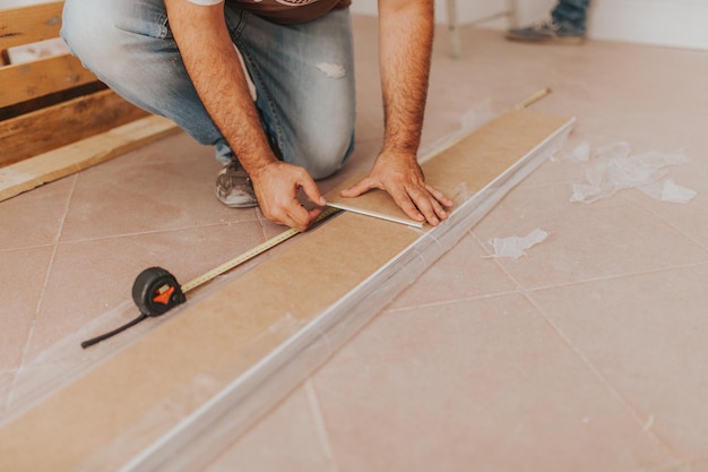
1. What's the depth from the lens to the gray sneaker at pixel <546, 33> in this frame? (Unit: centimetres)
Estimated at 327.8 centimetres.
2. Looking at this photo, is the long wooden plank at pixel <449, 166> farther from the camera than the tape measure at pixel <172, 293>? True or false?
true
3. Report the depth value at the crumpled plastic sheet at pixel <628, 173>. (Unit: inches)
I'd say 81.0 inches.
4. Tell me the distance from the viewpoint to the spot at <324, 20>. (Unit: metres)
Estimated at 2.048 metres.
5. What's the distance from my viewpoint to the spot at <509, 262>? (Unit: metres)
Around 1.762 metres.
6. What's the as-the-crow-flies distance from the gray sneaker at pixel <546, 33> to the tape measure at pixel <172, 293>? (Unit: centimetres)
roughly 208.9 centimetres
